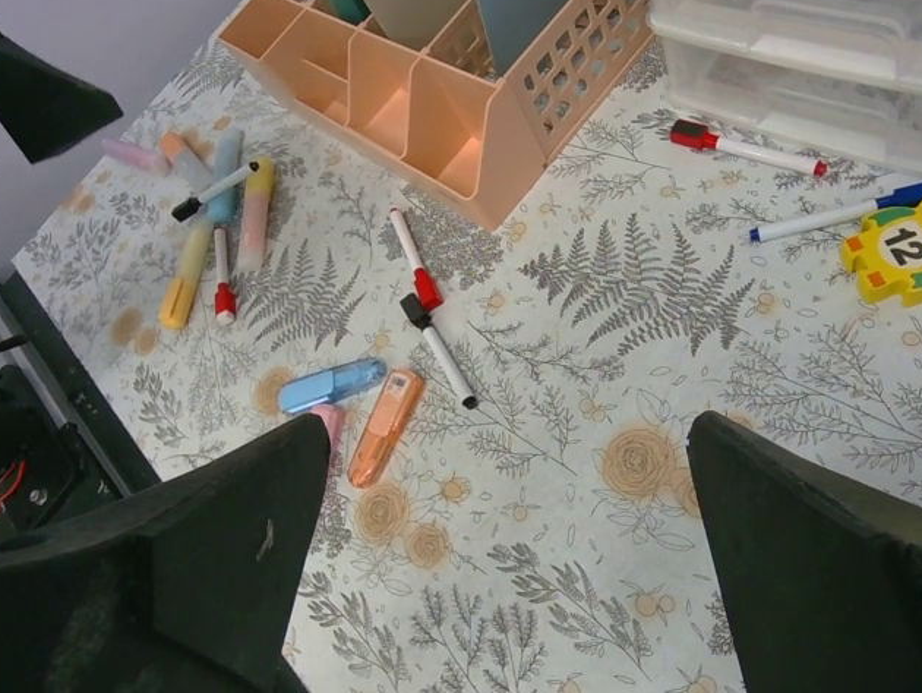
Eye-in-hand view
How far off are the gripper fingertips from the red-capped marker near (688, 135)?

13.8 in

How far apart sideways are the gripper tips and the blue-capped marker near (908, 195), and in what direction?

right 9.0 in

What's the forward offset of the blue-capped marker near (908, 195) from the fingertips along the tool axis?

8.5 in

